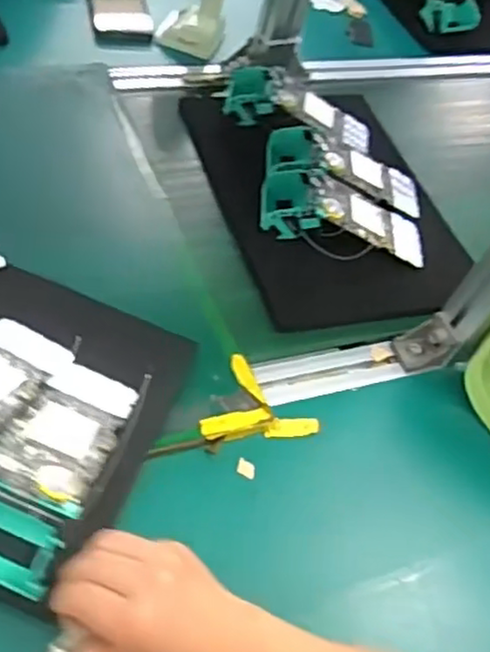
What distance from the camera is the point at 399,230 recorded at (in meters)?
0.751

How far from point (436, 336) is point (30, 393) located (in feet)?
1.231

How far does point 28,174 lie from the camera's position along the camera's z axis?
854mm

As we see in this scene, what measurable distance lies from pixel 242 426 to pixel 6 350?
19.4 centimetres

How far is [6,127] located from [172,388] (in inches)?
18.83

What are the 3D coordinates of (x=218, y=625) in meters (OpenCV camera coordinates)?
(-0.016, 0.179, 0.402)

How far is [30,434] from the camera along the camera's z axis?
0.451 metres

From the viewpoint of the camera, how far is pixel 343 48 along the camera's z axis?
1.079m

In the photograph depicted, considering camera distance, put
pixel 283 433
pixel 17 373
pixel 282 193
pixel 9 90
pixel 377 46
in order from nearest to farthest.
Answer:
1. pixel 17 373
2. pixel 283 433
3. pixel 282 193
4. pixel 9 90
5. pixel 377 46

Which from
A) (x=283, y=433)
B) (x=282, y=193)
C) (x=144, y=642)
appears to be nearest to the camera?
(x=144, y=642)

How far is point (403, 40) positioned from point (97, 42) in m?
0.456

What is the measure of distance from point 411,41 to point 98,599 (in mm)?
933

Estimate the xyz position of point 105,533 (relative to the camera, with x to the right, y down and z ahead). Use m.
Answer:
(-0.087, 0.129, 0.415)

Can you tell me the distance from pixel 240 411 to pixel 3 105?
536mm

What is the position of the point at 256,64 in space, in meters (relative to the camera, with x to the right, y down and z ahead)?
(0.013, -0.329, 0.878)

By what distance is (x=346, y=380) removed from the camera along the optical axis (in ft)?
2.078

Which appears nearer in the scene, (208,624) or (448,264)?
(208,624)

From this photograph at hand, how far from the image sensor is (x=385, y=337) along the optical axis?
0.662 meters

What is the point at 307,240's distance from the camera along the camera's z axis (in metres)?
0.695

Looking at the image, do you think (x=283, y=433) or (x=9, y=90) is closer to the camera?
(x=283, y=433)

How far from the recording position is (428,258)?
0.739 meters

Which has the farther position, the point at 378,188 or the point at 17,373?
the point at 378,188

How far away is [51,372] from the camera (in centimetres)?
50.2
